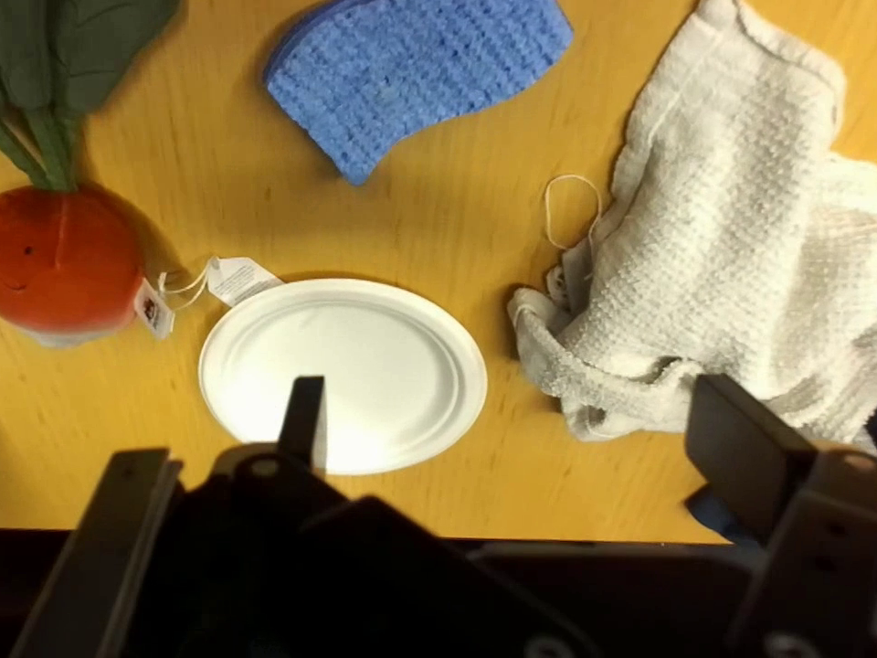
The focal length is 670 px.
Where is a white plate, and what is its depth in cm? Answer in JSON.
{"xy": [355, 366], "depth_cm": 39.3}
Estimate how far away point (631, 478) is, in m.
0.46
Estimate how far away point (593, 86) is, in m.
0.28
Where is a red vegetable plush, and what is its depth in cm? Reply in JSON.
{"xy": [55, 260], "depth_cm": 28.9}
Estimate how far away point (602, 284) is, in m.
0.29
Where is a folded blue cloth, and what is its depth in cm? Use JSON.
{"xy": [419, 68], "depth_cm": 24.9}
